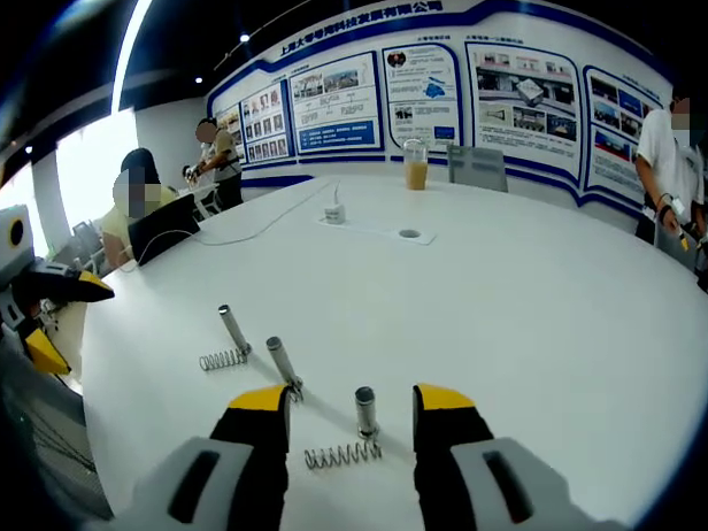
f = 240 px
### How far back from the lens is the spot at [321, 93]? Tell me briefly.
Measured from the camera, the spot at [321, 93] is 7.1 feet away.

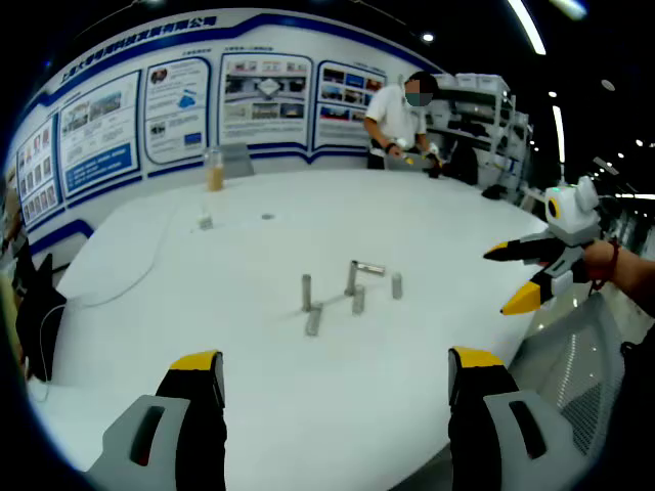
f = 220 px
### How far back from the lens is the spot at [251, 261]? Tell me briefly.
Measured from the camera, the spot at [251, 261] is 1.3 feet away.

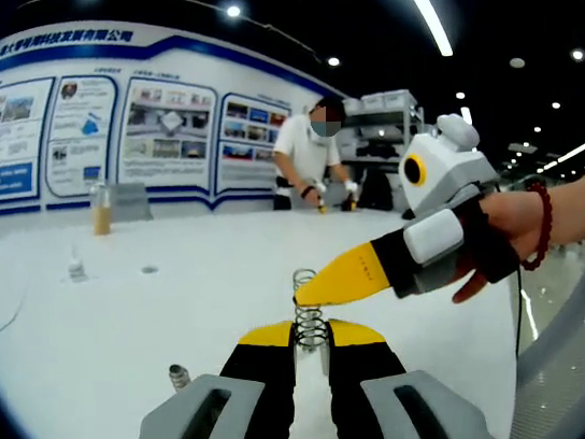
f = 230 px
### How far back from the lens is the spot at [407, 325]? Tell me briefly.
Measured from the camera, the spot at [407, 325] is 0.9 feet away.

